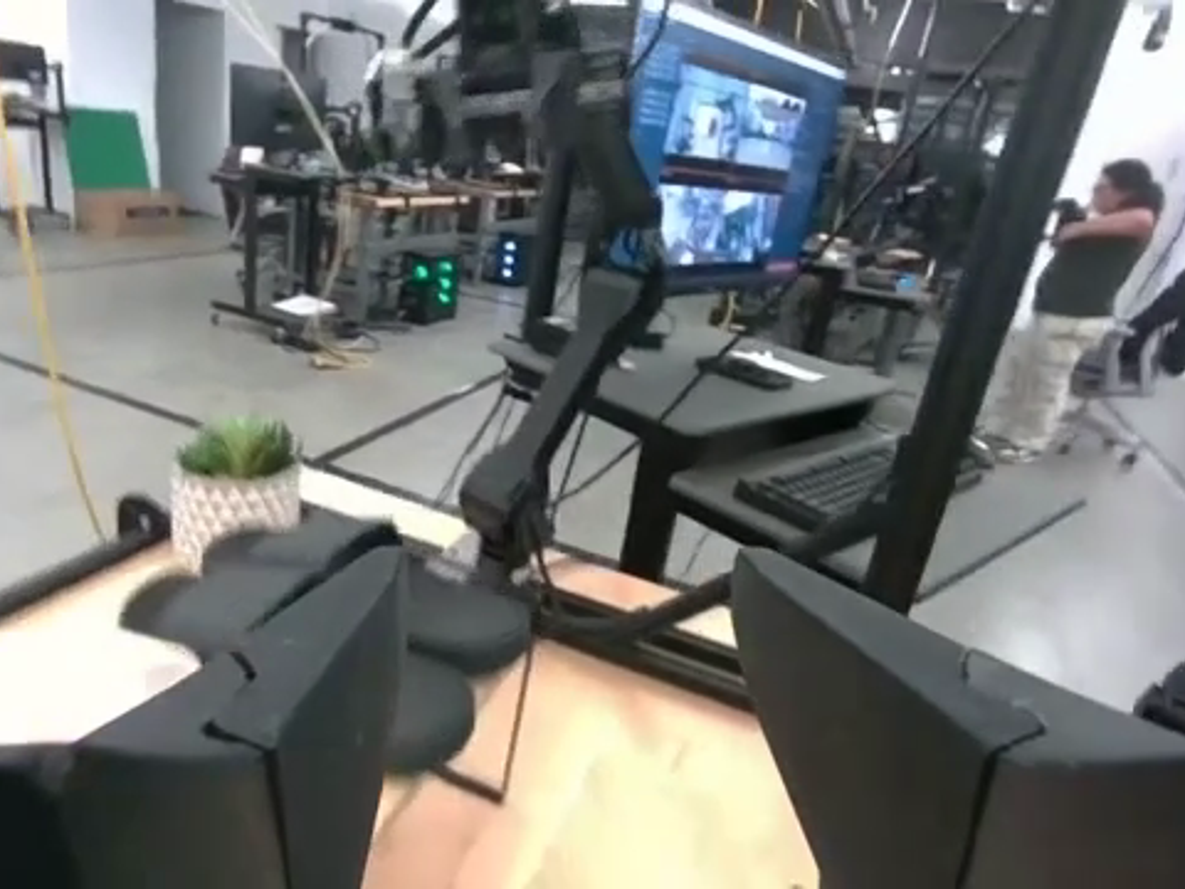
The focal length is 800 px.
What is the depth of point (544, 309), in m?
1.372
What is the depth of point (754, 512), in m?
1.011
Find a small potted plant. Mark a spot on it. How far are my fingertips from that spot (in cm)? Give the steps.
Where the fingertips would meet: pixel (581, 591), depth: about 11.0 cm
Small potted plant: pixel (235, 477), depth: about 81.0 cm
Ahead = object depth - fingertip depth = 81.0 - 11.0 = 70.0 cm
Right of the fingertips: about -28.5 cm
Down from the fingertips: about 0.8 cm
Total distance = sqrt(ahead^2 + right^2 + down^2) = sqrt(70.0^2 + (-28.5)^2 + 0.8^2) = 75.6 cm
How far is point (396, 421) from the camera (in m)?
3.632
